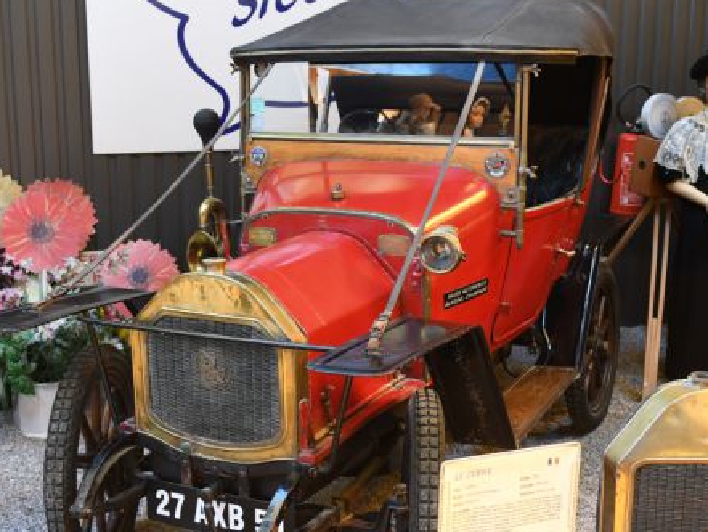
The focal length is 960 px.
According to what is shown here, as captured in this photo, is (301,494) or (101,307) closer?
(301,494)

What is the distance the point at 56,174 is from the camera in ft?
16.8

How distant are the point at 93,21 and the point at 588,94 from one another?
2.52 meters

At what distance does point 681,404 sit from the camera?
2.15m

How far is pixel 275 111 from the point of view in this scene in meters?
4.65

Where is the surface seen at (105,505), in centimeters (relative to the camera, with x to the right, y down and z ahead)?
(-74, 72, 290)

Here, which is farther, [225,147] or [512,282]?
[225,147]

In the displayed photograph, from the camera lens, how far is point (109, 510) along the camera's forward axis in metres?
2.92

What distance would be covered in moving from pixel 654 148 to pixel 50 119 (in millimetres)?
3060

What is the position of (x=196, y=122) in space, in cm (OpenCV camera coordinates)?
(-62, -57, 386)

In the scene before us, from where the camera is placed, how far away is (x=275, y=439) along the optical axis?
8.98ft

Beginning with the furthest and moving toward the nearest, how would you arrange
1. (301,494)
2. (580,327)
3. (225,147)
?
(225,147), (580,327), (301,494)

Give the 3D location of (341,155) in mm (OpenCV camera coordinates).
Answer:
(-48, -421, 3676)

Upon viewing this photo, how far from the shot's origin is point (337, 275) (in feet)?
10.0

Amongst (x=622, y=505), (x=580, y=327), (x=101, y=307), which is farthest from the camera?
(x=580, y=327)

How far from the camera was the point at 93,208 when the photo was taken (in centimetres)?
518

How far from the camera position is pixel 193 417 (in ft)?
9.35

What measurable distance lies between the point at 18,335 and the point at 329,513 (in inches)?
91.7

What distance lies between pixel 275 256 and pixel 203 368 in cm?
45

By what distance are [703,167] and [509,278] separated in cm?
138

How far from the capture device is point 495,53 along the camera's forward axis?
3.28 meters

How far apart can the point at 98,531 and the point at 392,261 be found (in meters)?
1.29
